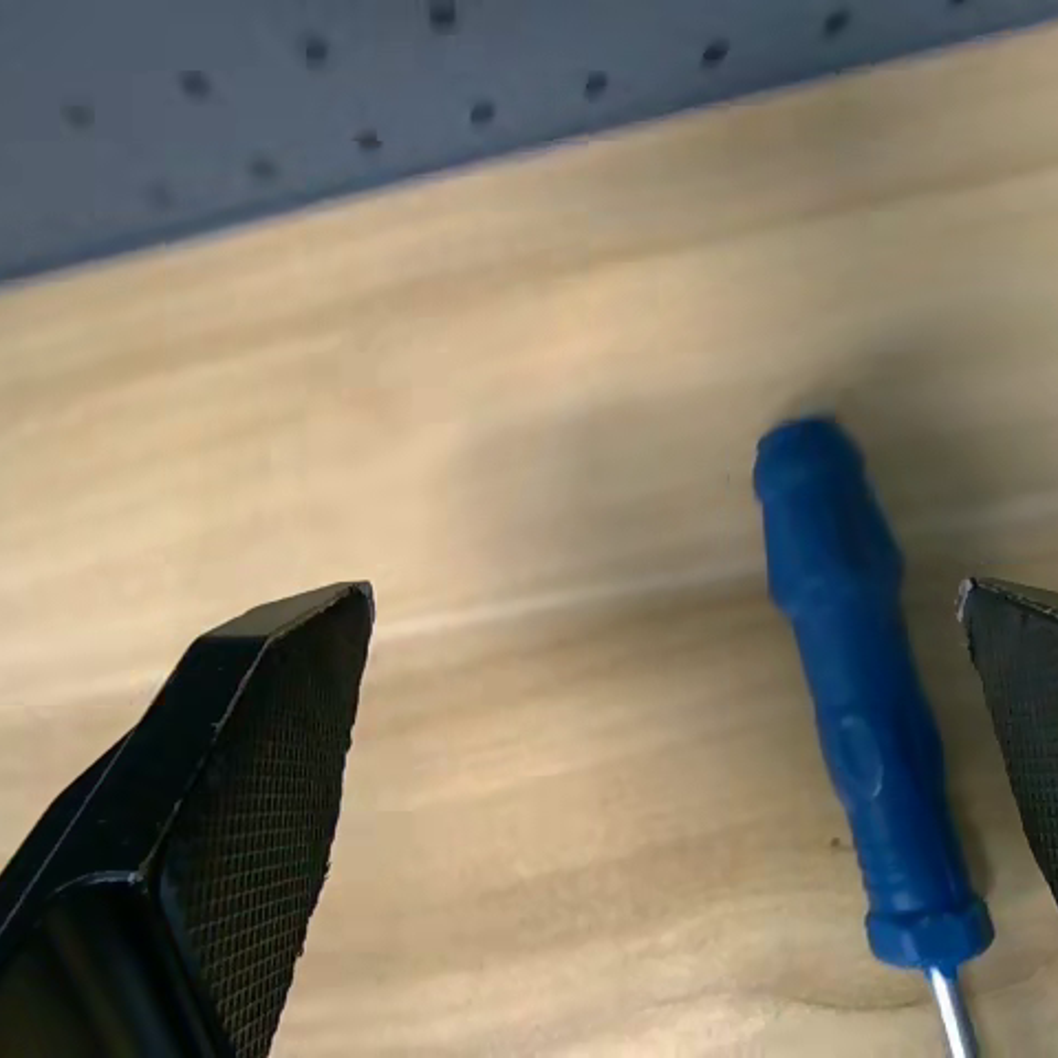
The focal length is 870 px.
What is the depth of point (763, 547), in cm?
16.0
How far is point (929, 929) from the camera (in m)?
0.125
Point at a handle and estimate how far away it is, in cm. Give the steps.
Location: (854, 682)
Endpoints: (798, 422), (932, 966)
Size in pixels = sqrt((932 - 798)^2 + (966 - 422)^2) = 560 px
Physical size: about 8.6 cm
Depth = focal length * physical size / size in pixels = 870 * 8.6 / 560 = 13.4 cm
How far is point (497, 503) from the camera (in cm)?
17.4
